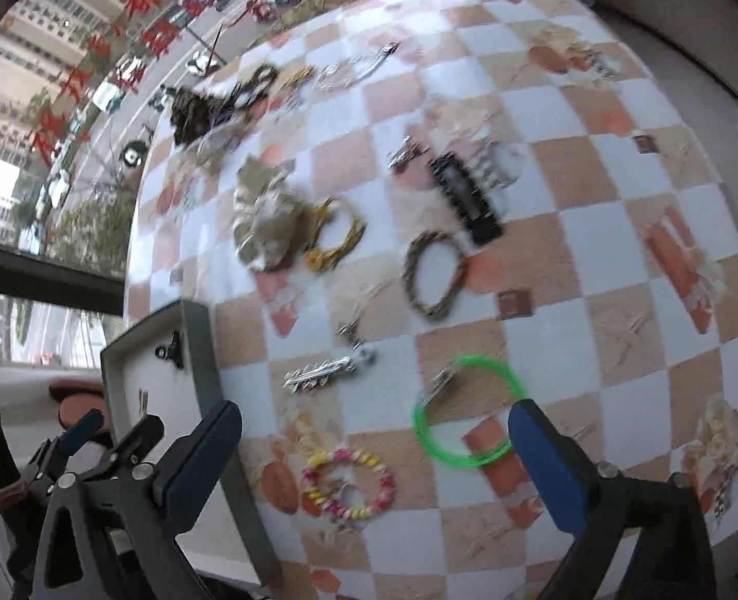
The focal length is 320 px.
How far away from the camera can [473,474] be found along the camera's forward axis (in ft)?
0.622

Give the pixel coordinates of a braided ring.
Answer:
(434, 275)

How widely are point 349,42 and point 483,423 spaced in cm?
45.1

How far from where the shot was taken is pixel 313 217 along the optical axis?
0.888ft

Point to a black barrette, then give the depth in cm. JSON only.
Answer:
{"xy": [464, 198], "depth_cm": 22.1}

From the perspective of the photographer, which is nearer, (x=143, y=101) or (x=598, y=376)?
(x=598, y=376)

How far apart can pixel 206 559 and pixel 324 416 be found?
26.8 cm

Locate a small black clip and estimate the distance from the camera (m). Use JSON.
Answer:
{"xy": [171, 348], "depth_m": 0.285}

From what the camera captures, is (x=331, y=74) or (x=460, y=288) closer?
(x=460, y=288)

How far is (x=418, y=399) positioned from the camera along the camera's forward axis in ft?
0.701

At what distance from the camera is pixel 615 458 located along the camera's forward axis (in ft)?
0.503

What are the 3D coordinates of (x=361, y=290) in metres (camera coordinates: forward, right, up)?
(0.243, -0.006, 0.007)

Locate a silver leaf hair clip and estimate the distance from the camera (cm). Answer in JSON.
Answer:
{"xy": [323, 373], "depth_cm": 23.6}

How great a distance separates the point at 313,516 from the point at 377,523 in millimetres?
58

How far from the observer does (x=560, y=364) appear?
0.184 m

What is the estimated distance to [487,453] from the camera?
189 millimetres

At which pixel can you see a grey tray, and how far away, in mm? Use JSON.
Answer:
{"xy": [199, 352], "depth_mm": 267}

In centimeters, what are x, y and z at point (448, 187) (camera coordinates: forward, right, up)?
(22.7, 6.0, 8.6)

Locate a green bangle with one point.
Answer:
[467, 412]

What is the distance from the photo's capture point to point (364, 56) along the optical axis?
297 mm

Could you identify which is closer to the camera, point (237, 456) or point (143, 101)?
point (237, 456)

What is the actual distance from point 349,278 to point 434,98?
0.626ft

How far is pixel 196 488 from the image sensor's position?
0.068m
